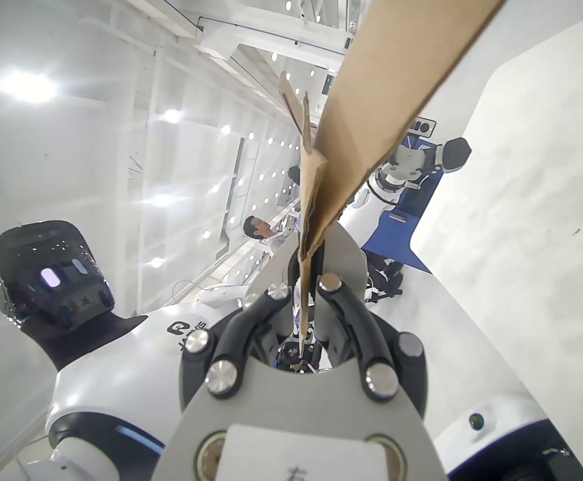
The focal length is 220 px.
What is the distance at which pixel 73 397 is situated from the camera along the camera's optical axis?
265 millimetres

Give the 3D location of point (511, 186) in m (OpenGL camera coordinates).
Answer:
(0.432, 0.098, -0.430)

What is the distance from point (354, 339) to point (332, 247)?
48 mm

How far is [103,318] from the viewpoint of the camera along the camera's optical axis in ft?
1.25

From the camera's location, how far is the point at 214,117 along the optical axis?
16.318 ft

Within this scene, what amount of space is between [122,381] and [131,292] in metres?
5.00

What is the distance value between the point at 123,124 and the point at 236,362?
15.260 feet

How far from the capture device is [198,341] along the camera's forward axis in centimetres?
7.2

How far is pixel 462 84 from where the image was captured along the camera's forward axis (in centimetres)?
249.9

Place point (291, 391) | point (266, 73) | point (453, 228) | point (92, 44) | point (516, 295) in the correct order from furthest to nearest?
point (266, 73), point (92, 44), point (453, 228), point (516, 295), point (291, 391)

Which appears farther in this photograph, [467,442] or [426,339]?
[426,339]

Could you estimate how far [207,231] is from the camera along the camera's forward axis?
5.70 metres

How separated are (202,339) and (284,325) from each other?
0.03 m

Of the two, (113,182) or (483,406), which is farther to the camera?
(113,182)

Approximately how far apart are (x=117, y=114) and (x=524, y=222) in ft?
15.33

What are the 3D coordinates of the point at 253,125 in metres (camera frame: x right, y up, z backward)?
(-1.282, 3.196, -6.356)

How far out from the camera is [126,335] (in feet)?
1.16

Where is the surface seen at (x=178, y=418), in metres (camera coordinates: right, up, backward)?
(-0.163, -0.250, -0.280)

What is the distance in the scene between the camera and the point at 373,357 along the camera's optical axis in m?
0.06

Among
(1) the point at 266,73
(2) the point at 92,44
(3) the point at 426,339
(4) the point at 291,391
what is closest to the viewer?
(4) the point at 291,391

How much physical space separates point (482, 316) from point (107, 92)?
4.69 metres

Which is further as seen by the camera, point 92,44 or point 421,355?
point 92,44

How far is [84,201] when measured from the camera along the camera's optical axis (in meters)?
3.06
